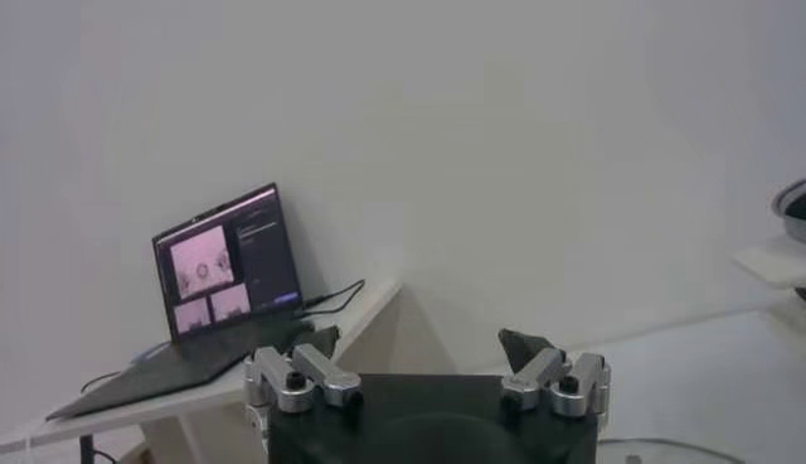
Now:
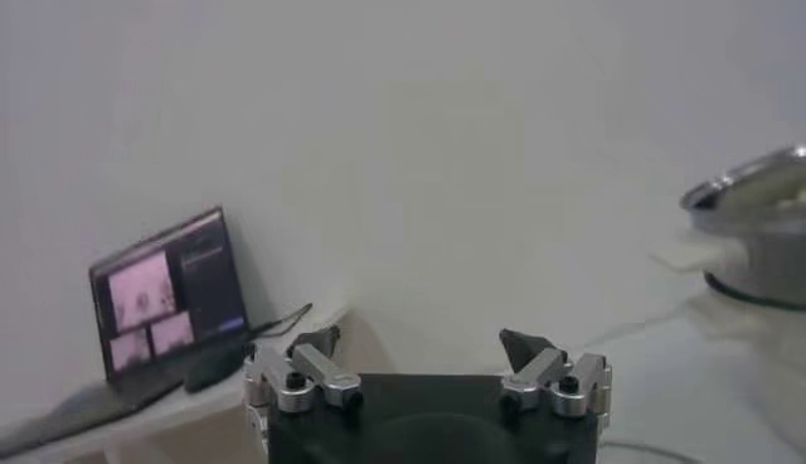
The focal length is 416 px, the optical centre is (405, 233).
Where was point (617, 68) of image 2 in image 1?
[698, 43]
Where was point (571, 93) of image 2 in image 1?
[642, 71]
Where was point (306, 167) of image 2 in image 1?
[359, 145]
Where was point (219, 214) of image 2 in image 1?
[274, 191]
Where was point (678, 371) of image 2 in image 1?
[743, 370]
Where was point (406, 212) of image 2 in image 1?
[459, 193]
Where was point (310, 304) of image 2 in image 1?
[363, 280]
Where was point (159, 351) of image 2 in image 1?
[218, 319]
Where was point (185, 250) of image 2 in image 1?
[241, 224]
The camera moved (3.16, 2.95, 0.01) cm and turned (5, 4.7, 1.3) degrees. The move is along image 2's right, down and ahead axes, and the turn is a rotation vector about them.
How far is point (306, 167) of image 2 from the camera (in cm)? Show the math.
In image 1: (359, 145)
Lens distortion: small
With the camera's turn undone = (359, 145) rotated by (-5, -4.7, -1.3) degrees = (323, 183)
Disparity in x = 323 - 306 = 17 px
Pixels from centre = 323 - 405 = -82 px
Depth = (focal length × move right - pixels from centre × move ahead) / disparity = (416 × 3.16 - (-82) × 0.01) / 17 = (1314.56 - (-0.82)) / 17 = 1315.38 / 17 = 77.4 cm
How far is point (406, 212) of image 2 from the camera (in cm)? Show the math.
In image 1: (459, 193)
Lens distortion: small
With the camera's turn undone = (459, 193) rotated by (-5, -4.7, -1.3) degrees = (424, 229)
Disparity in x = 424 - 406 = 18 px
Pixels from centre = 424 - 405 = 19 px
Depth = (focal length × move right - pixels from centre × move ahead) / disparity = (416 × 3.16 - 19 × 0.01) / 18 = (1314.56 - 0.19) / 18 = 1314.37 / 18 = 73.0 cm
